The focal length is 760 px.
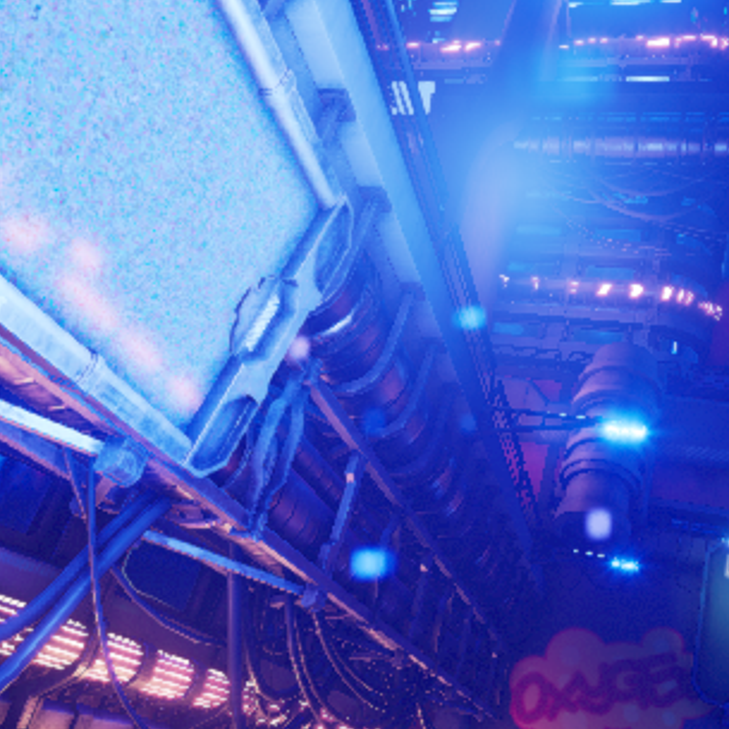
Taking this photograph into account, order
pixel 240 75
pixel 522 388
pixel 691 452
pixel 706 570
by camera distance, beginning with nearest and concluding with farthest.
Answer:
pixel 240 75, pixel 706 570, pixel 691 452, pixel 522 388

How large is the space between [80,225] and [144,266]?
0.65m

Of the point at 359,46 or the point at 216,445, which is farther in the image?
the point at 359,46

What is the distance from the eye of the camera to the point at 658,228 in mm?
46862

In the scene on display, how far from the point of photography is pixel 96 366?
18.0 feet

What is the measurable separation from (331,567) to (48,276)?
7355mm

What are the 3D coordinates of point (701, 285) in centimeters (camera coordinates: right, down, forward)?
(2067, -469, 4549)

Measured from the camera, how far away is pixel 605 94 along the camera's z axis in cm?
4554

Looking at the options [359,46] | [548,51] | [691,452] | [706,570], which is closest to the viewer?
[359,46]

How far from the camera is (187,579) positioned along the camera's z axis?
16.5 m

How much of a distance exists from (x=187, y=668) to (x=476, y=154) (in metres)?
30.0

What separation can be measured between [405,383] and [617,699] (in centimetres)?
1918

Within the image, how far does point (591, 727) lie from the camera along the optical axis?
24999 mm

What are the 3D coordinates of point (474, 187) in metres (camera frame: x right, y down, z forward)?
(5.96, -9.14, 40.68)

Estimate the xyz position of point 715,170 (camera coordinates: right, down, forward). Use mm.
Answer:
(20411, -11037, 43507)

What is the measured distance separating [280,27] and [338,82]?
78 cm

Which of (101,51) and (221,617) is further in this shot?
(221,617)

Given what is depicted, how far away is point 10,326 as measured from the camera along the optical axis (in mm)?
4891

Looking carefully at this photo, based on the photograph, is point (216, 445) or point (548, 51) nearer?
point (216, 445)

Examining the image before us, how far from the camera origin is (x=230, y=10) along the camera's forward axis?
5899mm

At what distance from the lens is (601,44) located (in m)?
55.4

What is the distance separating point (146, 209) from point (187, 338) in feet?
3.75

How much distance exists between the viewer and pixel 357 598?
44.0 feet
